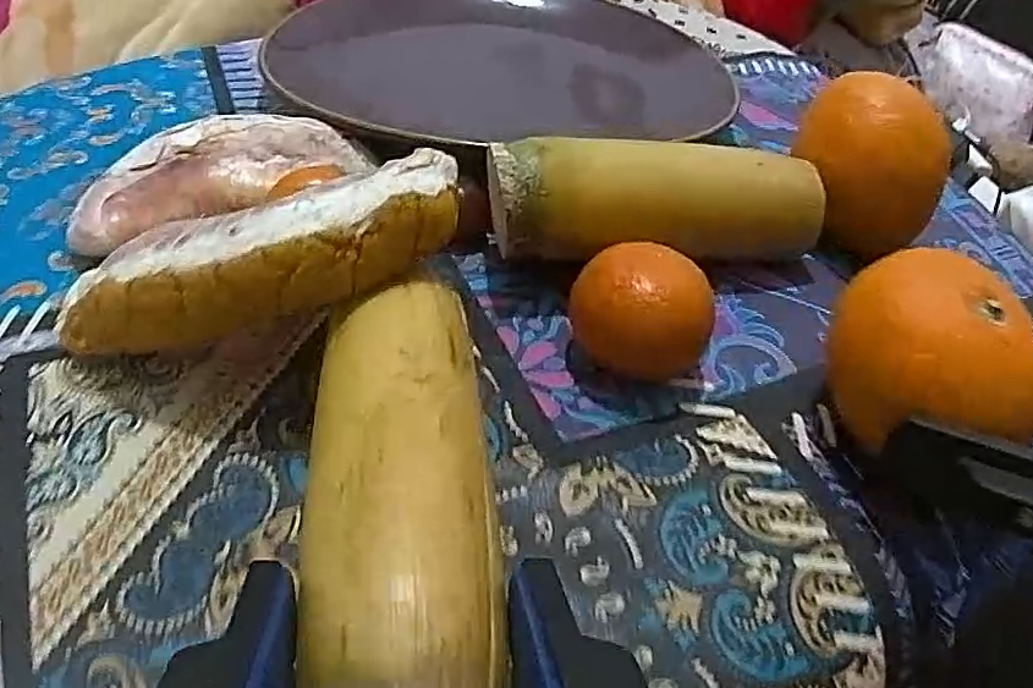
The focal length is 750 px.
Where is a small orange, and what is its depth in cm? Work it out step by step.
Position in the image: (639, 302)
Edge pixels: (572, 286), (709, 332)
Size in pixels = √((709 − 572)² + (332 − 286)²) = 145 px
Physical size ≈ 3.5 cm
Distance from the camera = focal length × physical size / size in pixels = 750 × 3.5 / 145 = 18.1 cm
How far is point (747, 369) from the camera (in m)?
0.19
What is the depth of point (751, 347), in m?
0.20
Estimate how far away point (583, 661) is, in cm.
9.0
